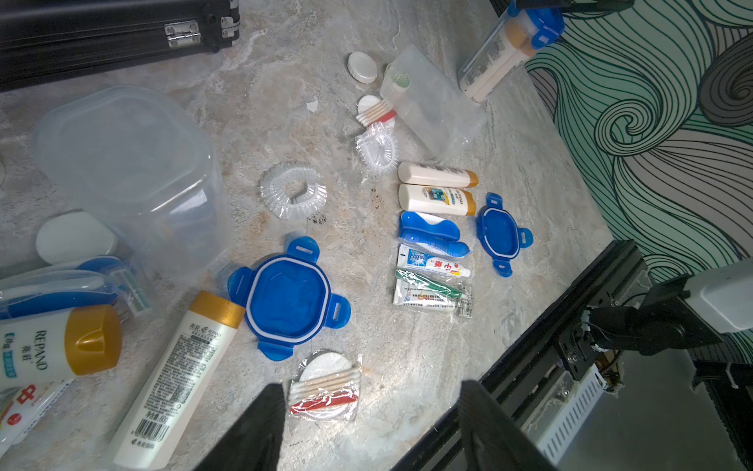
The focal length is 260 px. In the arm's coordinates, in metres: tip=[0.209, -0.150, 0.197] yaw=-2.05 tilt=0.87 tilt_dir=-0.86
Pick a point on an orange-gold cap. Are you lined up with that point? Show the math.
Orange-gold cap: pixel (92, 329)
Where the gripper would land if lowered vertically: (293, 353)
Gap right in the picture: about -0.137 m
Gap up in the picture: about 0.020 m
Picture right, in the arm's axes = (cos(yaw), sin(yaw)) = (cos(-2.05), sin(-2.05)) = (-0.461, -0.887)
Picture up, in the arm's axes = (-sin(yaw), cos(yaw)) = (0.887, -0.461)
Move = gap right * picture right + gap up * picture up = -0.137 * (-0.461, -0.887) + 0.020 * (0.887, -0.461) = (0.081, 0.112) m
Target = tip + move = (0.209, -0.150) + (0.081, 0.112) = (0.290, -0.038) m
Distance to move = sqrt(0.081^2 + 0.112^2) = 0.138 m
Lined up (within 0.02 m)? 0.138 >= 0.02, so no
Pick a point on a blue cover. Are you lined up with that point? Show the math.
Blue cover: pixel (283, 291)
Where the gripper would land if lowered vertically: (293, 353)
Gap right in the picture: about -0.015 m
Gap up in the picture: about 0.055 m
Picture right, in the arm's axes = (cos(yaw), sin(yaw)) = (cos(-2.05), sin(-2.05)) = (-0.461, -0.887)
Picture up, in the arm's axes = (-sin(yaw), cos(yaw)) = (0.887, -0.461)
Move = gap right * picture right + gap up * picture up = -0.015 * (-0.461, -0.887) + 0.055 * (0.887, -0.461) = (0.056, -0.012) m
Target = tip + move = (0.209, -0.150) + (0.056, -0.012) = (0.265, -0.162) m
Distance to move = sqrt(0.056^2 + (-0.012)^2) = 0.057 m
Lined up (within 0.02 m)? 0.057 >= 0.02, so no
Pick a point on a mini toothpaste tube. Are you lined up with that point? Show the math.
Mini toothpaste tube: pixel (411, 259)
Where the gripper would land if lowered vertically: (293, 353)
Gap right in the picture: about 0.143 m
Gap up in the picture: about 0.105 m
Picture right, in the arm's axes = (cos(yaw), sin(yaw)) = (cos(-2.05), sin(-2.05)) = (-0.461, -0.887)
Picture up, in the arm's axes = (-sin(yaw), cos(yaw)) = (0.887, -0.461)
Move = gap right * picture right + gap up * picture up = 0.143 * (-0.461, -0.887) + 0.105 * (0.887, -0.461) = (0.027, -0.175) m
Target = tip + move = (0.209, -0.150) + (0.027, -0.175) = (0.236, -0.325) m
Distance to move = sqrt(0.027^2 + (-0.175)^2) = 0.177 m
Lined up (within 0.02 m)? 0.177 >= 0.02, so no
